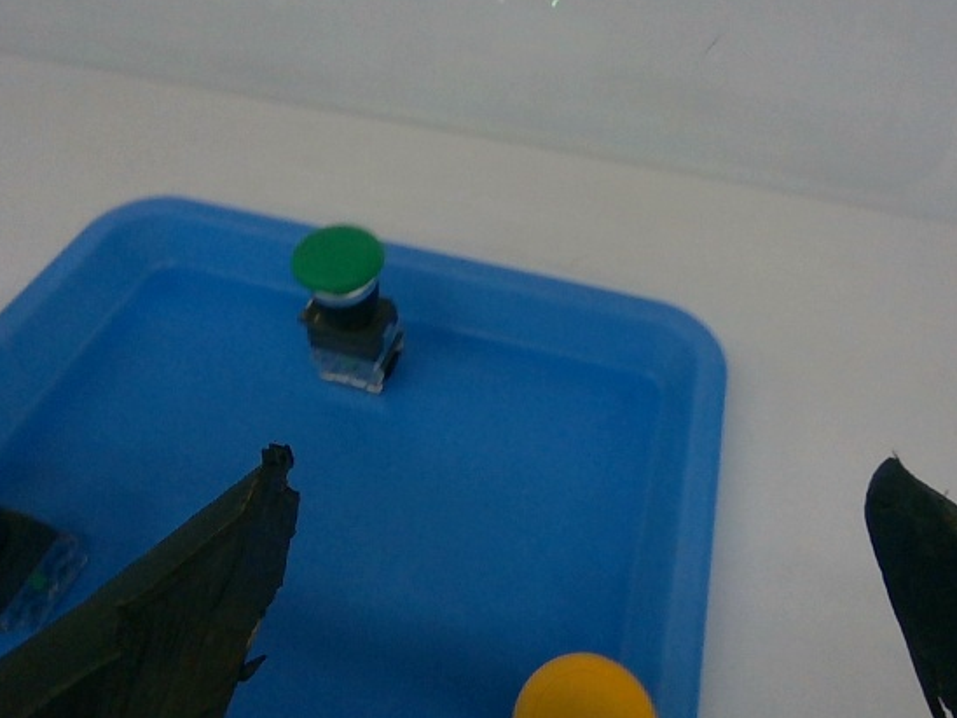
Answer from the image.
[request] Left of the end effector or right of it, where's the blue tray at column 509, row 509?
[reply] left
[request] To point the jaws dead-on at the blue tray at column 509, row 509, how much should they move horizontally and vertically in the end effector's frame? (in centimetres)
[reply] left: 1.4 cm and down: 14.0 cm
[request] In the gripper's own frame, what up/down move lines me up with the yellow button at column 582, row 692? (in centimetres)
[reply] down: 10.2 cm
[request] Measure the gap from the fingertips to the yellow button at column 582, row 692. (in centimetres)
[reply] approx. 10.8 cm
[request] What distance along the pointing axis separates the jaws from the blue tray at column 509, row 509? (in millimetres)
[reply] approx. 140 mm
